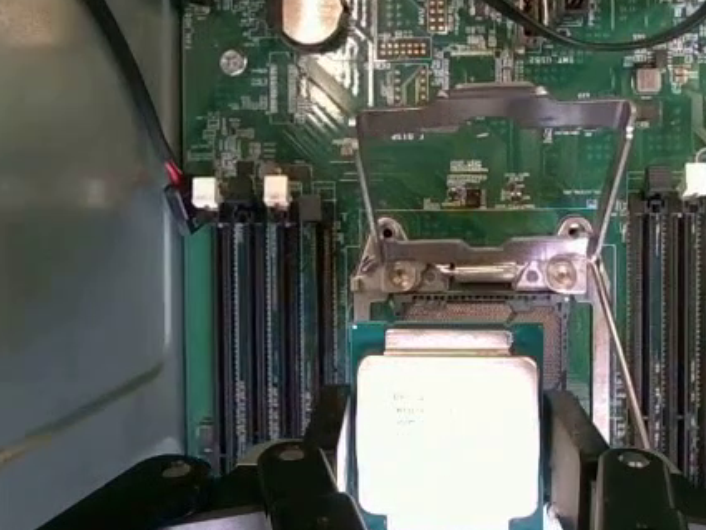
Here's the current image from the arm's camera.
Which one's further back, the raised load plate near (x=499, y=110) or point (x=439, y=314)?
point (x=439, y=314)
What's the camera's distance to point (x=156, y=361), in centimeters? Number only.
19.6
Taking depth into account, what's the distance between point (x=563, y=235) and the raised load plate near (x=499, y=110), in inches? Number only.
2.6
